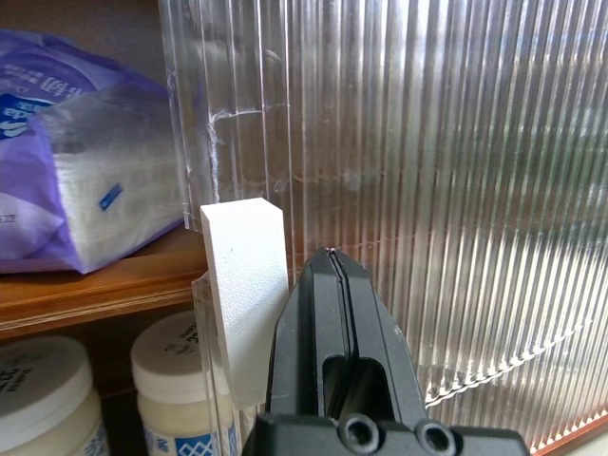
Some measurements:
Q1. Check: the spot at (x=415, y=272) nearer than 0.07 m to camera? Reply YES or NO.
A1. NO

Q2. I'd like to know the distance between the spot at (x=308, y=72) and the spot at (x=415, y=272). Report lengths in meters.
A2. Roughly 0.085 m in a straight line.

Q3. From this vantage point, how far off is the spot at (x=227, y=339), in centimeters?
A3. It's roughly 7.6 cm from the lens.

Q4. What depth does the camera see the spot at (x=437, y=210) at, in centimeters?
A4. Its depth is about 13.0 cm.

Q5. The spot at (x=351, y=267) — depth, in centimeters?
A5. Roughly 9.1 cm from the viewpoint.

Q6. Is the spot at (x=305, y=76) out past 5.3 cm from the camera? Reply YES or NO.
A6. YES

